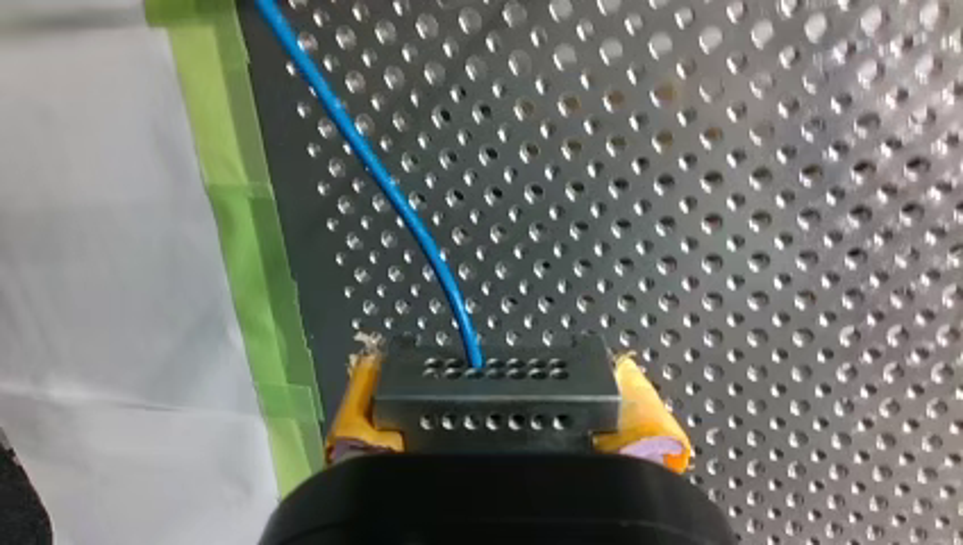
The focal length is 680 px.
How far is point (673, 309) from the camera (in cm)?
33.3
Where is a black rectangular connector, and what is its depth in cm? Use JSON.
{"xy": [496, 393], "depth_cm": 11.2}
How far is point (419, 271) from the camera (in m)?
0.359
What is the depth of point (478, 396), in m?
0.111
